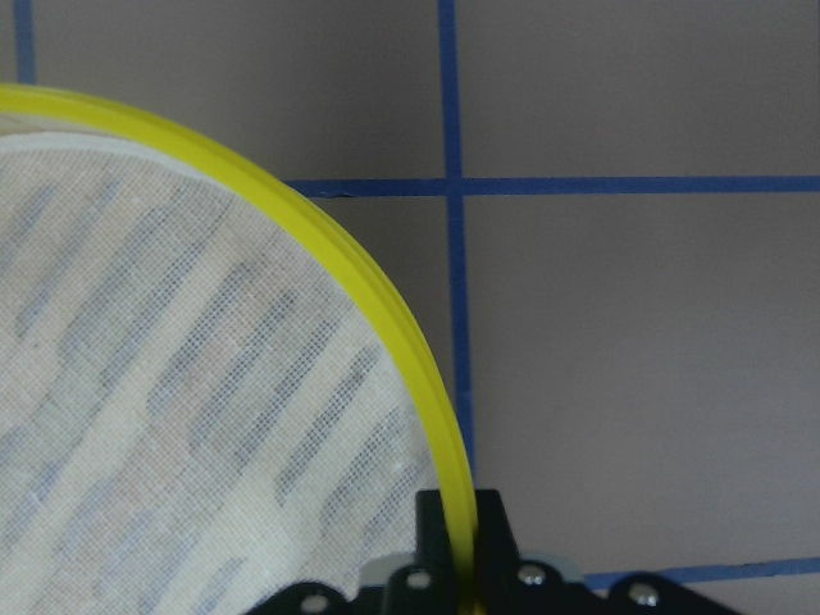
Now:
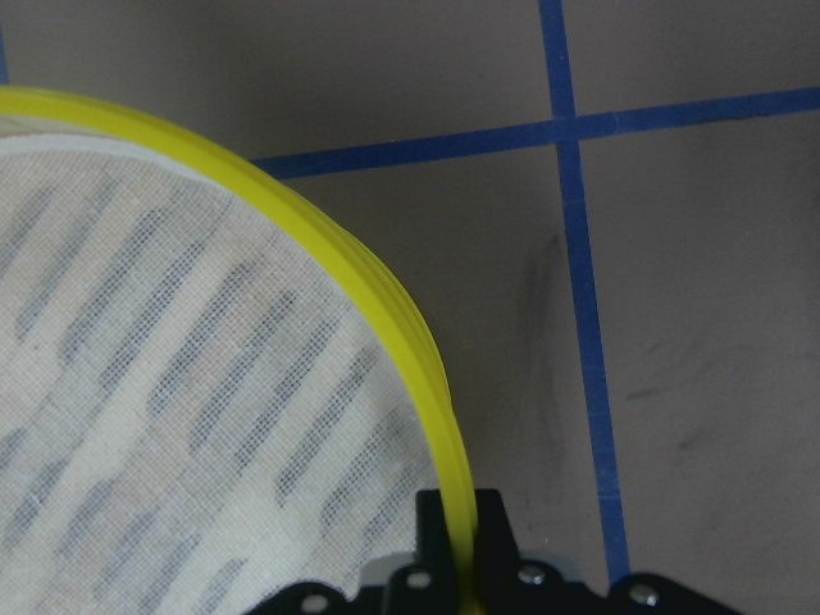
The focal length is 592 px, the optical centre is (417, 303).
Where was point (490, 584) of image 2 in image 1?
on the gripper
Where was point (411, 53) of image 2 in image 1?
out of view
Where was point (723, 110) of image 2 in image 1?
hidden
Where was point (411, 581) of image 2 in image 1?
on the gripper
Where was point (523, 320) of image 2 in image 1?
out of view
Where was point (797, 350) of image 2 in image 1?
hidden
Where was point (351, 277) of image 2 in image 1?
moved
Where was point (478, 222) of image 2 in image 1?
out of view
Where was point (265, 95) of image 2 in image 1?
out of view
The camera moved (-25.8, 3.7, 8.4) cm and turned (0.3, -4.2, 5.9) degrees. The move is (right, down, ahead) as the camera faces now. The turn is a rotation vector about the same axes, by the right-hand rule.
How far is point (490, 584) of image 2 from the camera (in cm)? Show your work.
In image 1: it moves with the camera, so can't triangulate
Depth by eye ≈ 11.4 cm
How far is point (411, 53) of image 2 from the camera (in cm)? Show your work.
In image 1: out of view, so can't triangulate
Depth by eye ≈ 25.6 cm
